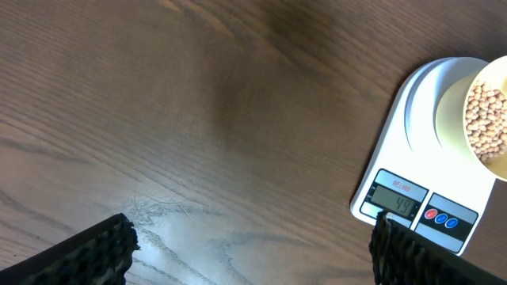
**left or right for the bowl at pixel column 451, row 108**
Right

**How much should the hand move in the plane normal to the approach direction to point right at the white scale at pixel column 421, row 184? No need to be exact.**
Right 187 millimetres; down 96 millimetres

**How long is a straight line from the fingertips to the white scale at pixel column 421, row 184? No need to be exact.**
Around 268 millimetres

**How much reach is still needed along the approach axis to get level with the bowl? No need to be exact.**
Around 162 millimetres

